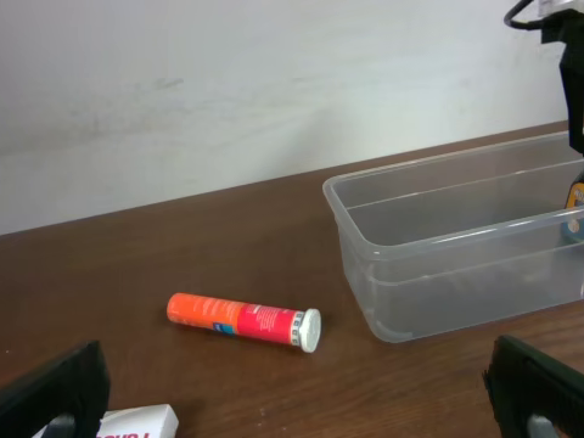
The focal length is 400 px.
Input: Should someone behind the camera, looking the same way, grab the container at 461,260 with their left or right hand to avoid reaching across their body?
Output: right
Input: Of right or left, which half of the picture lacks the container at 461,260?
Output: left
